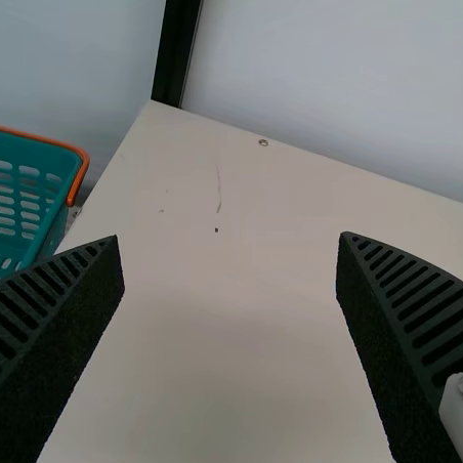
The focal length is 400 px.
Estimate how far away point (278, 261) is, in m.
0.41
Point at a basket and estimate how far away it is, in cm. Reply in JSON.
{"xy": [2, 183], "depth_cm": 51.5}
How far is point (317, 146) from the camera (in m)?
0.64
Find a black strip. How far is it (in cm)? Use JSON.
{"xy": [177, 31], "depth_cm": 49.2}
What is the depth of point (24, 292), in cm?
9.9
